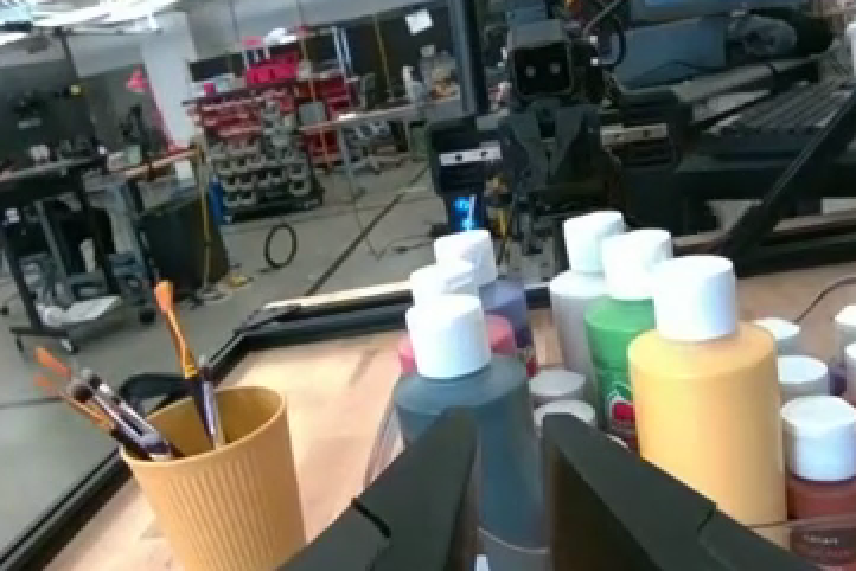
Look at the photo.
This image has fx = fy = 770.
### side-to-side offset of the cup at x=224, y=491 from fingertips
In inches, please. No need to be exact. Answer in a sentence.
I need to move sideways to line up with the cup at x=224, y=491, and the move is 4 in to the left.

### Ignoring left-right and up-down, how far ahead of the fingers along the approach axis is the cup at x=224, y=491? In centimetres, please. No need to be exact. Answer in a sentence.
The approach-axis offset between the TCP and the cup at x=224, y=491 is 22 cm.

